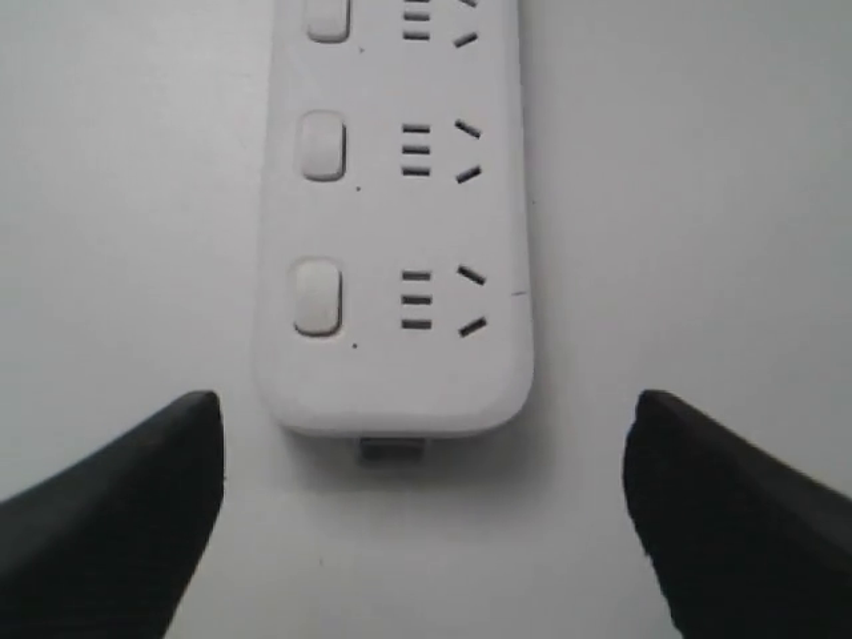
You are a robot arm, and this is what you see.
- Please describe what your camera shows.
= A white power strip with sockets and rocker switches lies on a pale surface, with two dark gripper fingers at the lower left and right.
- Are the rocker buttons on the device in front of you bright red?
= No, they're white.
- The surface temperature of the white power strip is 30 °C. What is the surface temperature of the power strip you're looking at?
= 30 °C
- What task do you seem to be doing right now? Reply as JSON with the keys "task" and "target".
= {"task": "approaching an object with the gripper open, possibly to grasp or manipulate it", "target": "white power strip"}
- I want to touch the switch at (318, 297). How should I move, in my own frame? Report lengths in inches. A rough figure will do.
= 1 left, 0 up, 2 forward
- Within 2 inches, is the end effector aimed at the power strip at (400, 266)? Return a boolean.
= true
